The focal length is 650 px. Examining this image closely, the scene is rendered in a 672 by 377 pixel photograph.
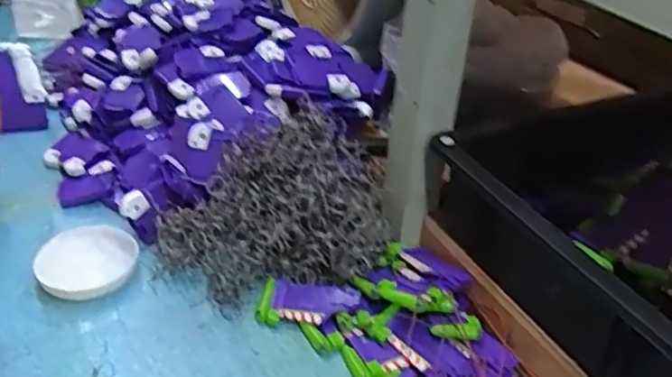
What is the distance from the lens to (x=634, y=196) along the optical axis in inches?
23.57

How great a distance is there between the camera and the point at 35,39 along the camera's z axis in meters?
1.070

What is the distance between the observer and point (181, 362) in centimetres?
55.0

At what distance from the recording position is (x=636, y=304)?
0.425 m

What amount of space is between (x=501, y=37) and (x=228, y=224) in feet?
1.270

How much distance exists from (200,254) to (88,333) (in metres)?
0.119

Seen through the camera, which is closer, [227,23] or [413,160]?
[413,160]

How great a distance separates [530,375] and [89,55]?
663 millimetres

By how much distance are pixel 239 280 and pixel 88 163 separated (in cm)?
25.7

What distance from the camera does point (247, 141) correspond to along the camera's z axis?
25.66 inches

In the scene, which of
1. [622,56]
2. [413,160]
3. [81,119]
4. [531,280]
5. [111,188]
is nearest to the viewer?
[531,280]

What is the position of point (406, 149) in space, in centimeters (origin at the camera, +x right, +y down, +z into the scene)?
(6.2, -3.5, 57.6)

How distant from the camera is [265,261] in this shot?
615mm

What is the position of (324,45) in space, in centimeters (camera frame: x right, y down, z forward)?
(-1.4, -18.0, 81.9)

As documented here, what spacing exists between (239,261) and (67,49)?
1.875ft

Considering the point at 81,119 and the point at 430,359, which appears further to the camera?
the point at 81,119

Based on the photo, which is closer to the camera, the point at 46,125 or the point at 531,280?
the point at 531,280

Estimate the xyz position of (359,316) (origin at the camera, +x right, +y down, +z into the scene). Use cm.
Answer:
(2.0, 11.2, 57.2)

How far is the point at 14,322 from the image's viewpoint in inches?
22.66

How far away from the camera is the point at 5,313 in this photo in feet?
1.904

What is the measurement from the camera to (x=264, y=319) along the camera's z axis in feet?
1.912

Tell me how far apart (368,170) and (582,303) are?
27.5cm

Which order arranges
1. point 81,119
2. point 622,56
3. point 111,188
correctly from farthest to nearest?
1. point 622,56
2. point 81,119
3. point 111,188
